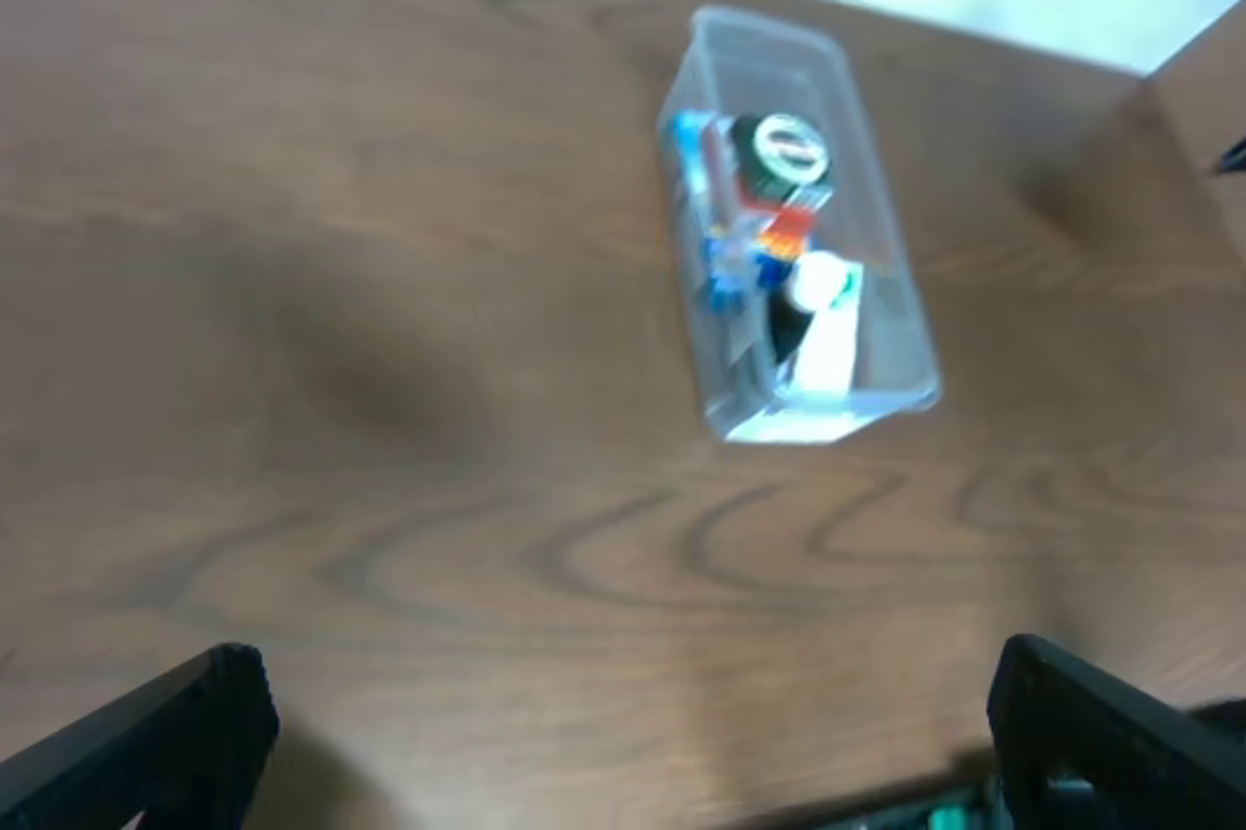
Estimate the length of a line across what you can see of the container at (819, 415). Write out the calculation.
Actual span ~ 15.5 cm
Edges: (677, 243), (890, 200)
Span in the image = sqrt((890 - 677)**2 + (243 - 200)**2) = 217 px
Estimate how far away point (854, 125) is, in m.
0.56
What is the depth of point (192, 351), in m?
0.43
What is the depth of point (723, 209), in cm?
54.9
